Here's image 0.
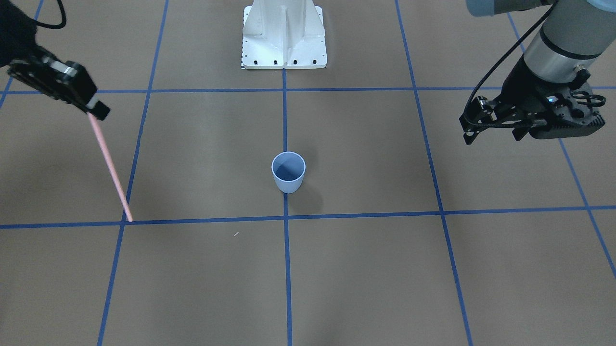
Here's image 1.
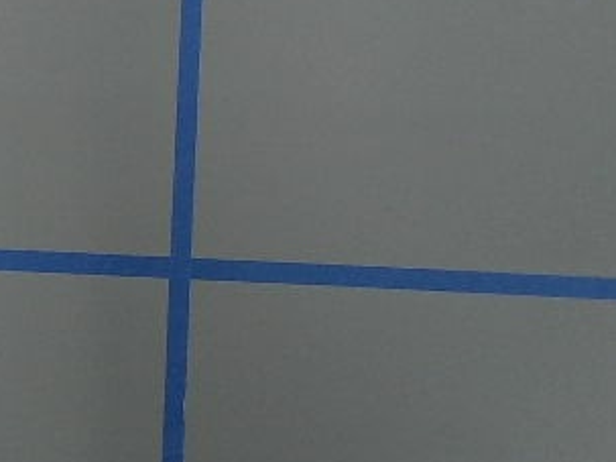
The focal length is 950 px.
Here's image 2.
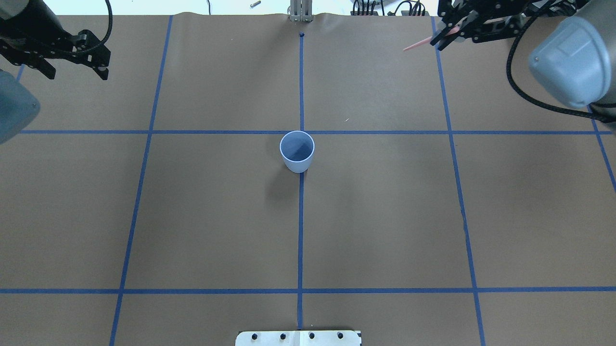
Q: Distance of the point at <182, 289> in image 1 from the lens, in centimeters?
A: 44.5cm.
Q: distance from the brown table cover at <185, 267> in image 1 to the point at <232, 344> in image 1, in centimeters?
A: 4.2cm.
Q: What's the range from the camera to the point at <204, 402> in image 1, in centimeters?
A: 44.8cm.
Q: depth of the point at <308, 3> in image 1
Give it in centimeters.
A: 44.7cm.
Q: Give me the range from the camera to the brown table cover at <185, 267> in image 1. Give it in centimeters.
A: 44.5cm.
